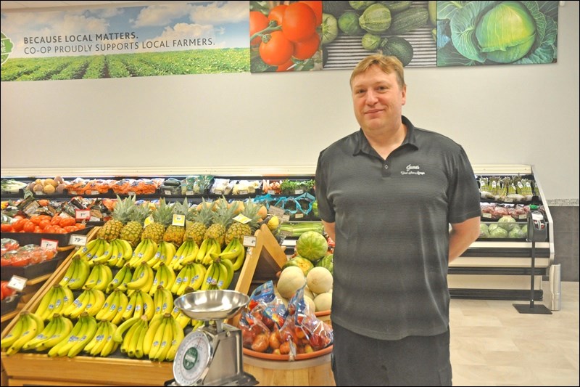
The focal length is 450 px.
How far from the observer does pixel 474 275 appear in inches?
217

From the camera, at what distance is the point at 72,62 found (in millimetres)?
6941

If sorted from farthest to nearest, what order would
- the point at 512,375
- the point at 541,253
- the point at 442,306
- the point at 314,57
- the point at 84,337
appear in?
the point at 314,57
the point at 541,253
the point at 512,375
the point at 84,337
the point at 442,306

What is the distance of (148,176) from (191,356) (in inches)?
205

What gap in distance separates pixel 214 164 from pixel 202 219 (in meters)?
3.90

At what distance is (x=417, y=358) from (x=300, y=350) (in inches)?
21.0

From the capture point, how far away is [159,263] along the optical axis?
8.55ft

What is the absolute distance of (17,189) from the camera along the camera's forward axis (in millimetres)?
6285

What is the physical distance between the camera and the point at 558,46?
6203 millimetres

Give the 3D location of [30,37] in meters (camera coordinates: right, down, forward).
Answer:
(-4.01, -2.41, 6.97)

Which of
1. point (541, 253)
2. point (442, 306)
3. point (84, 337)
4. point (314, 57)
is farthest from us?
point (314, 57)

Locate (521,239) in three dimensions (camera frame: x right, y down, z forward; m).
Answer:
(2.81, 0.56, 5.47)

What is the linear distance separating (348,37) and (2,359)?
576cm

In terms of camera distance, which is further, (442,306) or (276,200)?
(276,200)

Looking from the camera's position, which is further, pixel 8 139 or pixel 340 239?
pixel 8 139

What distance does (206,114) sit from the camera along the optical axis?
6.76 metres

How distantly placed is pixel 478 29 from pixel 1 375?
656 cm

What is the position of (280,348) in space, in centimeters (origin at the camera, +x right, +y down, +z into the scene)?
(-4, 68, 200)

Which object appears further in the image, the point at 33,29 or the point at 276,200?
the point at 33,29

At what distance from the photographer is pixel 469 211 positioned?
5.97ft

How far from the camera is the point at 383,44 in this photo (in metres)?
6.46

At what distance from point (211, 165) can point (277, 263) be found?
4.01 m

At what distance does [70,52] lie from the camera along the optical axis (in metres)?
6.94
